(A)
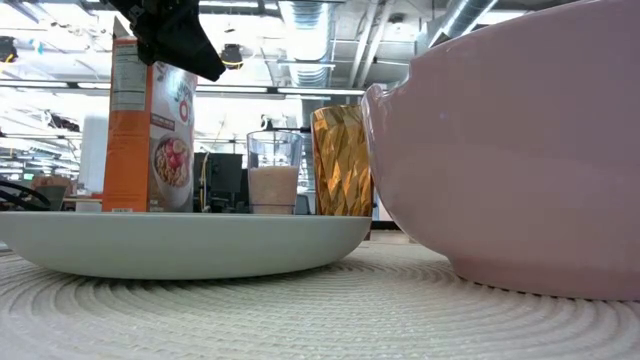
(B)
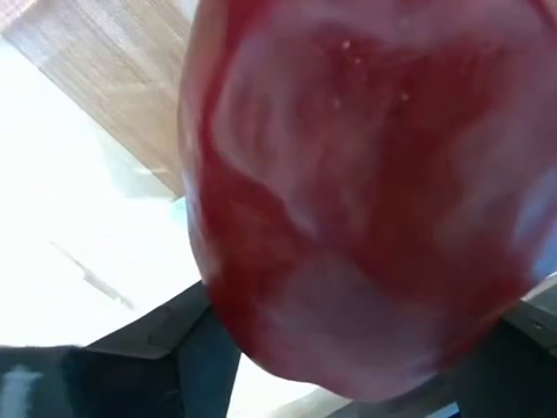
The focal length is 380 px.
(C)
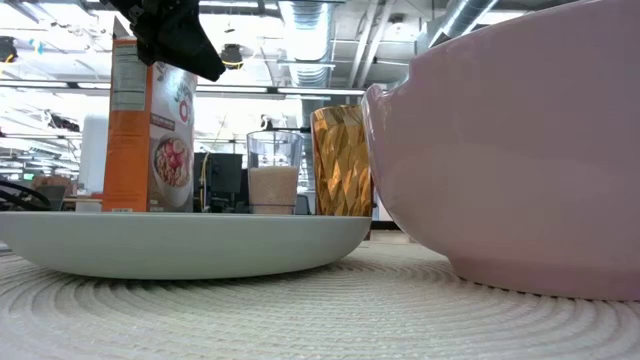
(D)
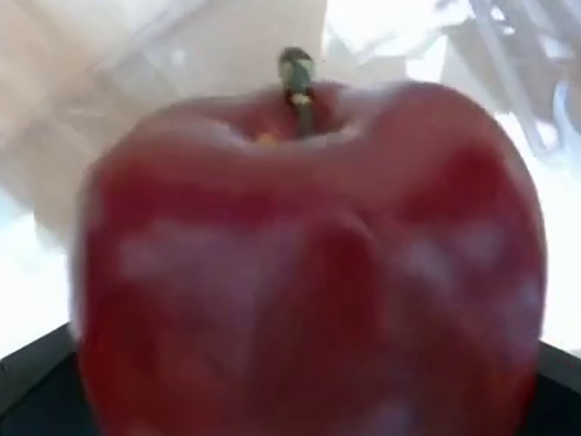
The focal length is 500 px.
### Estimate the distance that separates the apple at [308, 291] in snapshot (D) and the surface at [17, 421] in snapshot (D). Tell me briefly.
Roughly 0.040 m.

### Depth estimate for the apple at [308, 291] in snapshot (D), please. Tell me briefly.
About 0.059 m.

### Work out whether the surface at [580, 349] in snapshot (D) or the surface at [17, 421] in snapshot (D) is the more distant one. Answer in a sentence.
The surface at [580, 349] in snapshot (D) is further.

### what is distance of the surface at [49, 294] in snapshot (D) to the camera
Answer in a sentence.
It's roughly 0.111 m from the lens.

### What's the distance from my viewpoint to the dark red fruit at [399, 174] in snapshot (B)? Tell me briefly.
About 0.060 m from the camera.

